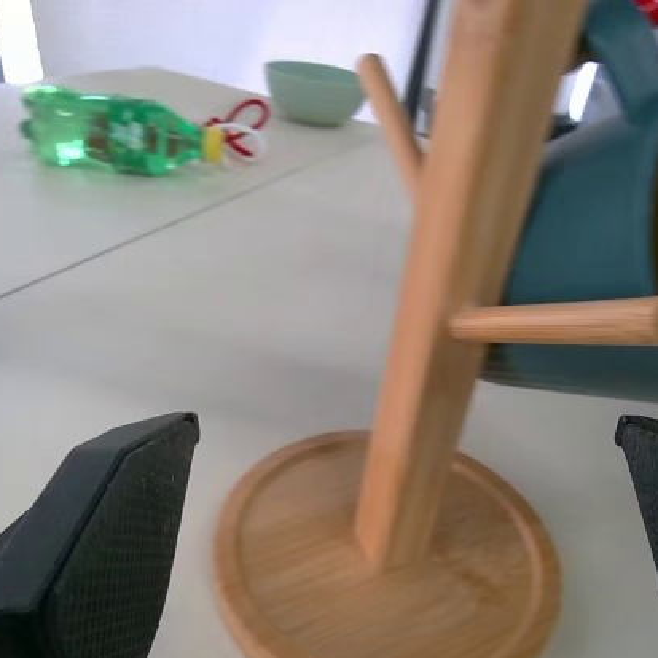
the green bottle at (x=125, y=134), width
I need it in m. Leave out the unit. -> 0.056
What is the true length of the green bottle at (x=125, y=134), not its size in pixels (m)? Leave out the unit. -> 0.152
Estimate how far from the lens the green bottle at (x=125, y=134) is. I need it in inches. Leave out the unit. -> 19.3
